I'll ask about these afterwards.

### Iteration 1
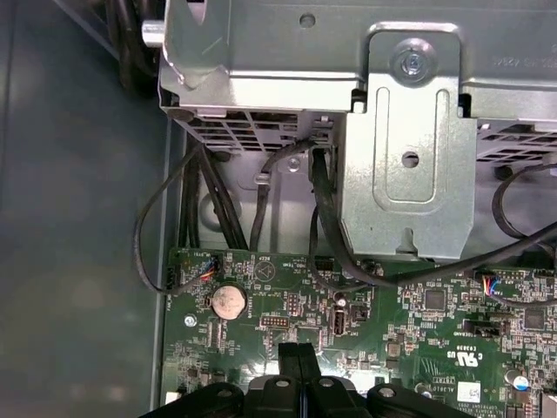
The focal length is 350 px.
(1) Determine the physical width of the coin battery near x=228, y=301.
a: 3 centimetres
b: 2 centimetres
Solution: b
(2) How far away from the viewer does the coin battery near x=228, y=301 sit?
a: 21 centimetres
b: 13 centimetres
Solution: a

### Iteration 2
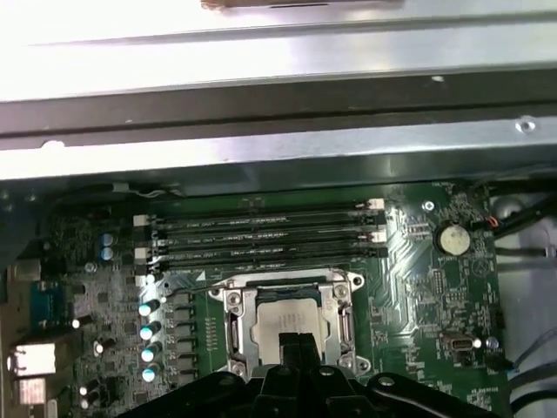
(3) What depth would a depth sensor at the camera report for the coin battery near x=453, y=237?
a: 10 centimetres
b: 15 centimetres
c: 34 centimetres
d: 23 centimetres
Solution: d

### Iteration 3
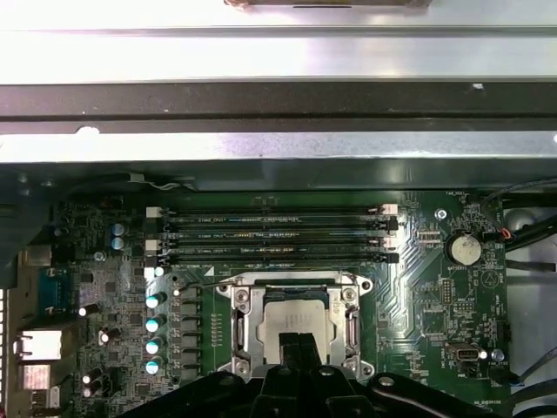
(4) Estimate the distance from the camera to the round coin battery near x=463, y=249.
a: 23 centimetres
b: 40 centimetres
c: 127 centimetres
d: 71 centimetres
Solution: a

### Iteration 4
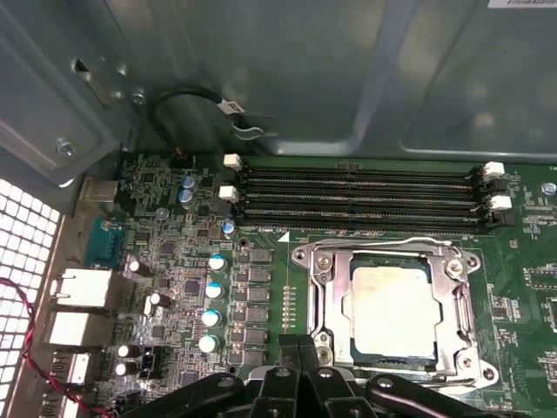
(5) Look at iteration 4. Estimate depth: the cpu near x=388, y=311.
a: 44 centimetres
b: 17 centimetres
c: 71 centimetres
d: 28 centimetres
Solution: b
